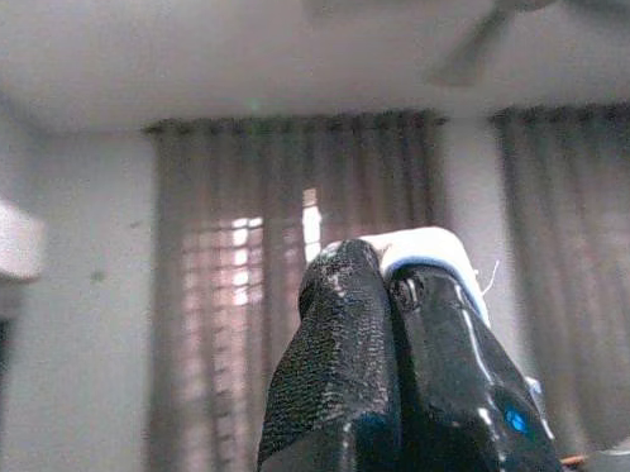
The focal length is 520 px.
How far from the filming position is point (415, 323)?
0.227 feet

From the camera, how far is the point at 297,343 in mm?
71

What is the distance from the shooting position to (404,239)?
0.278ft

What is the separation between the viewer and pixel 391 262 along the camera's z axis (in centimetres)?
8.0

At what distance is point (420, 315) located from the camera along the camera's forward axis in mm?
70

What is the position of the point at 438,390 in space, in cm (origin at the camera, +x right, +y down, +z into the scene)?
(1.4, 1.8, 6.0)

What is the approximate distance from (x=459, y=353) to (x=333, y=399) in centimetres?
1.7

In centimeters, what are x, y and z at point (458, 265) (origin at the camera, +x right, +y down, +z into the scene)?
(2.3, 0.5, 8.0)

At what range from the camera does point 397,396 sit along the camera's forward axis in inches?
2.45

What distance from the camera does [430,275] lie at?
7.6cm

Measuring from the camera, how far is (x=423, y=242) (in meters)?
0.082

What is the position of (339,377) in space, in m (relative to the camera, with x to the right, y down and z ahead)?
(0.003, 0.016, 0.060)

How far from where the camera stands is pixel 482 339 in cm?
6.6
